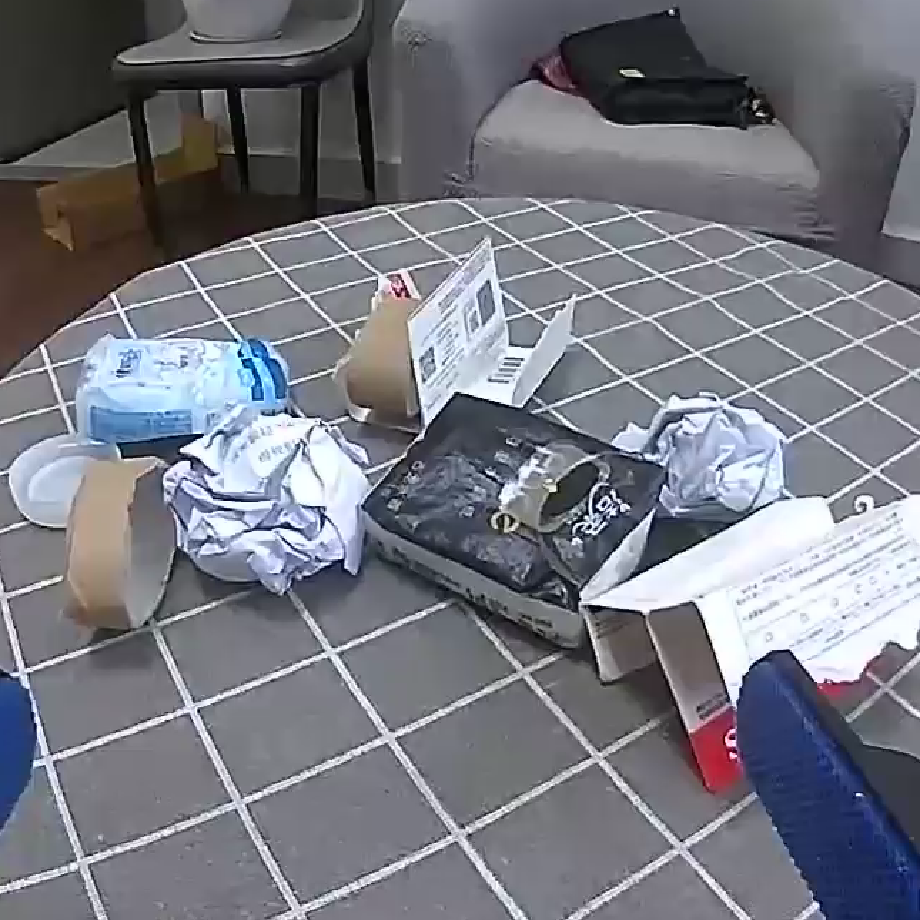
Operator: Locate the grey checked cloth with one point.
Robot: [457, 820]
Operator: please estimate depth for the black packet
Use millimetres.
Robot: 234
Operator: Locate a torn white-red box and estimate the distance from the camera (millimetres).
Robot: [753, 608], 172 mm
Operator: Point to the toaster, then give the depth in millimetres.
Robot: Can't see any toaster
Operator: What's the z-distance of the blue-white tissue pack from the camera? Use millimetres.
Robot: 292
